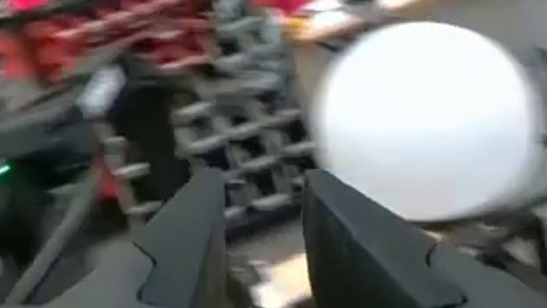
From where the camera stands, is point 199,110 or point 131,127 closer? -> Going with point 131,127.
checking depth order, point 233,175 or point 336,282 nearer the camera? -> The closer one is point 336,282.
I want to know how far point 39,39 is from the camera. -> It's about 2.30 m away.
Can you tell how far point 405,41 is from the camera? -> It's roughly 0.52 m from the lens.
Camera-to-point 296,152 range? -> I'd estimate 2.46 m.
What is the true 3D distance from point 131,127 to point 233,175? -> Roughly 1.78 m.
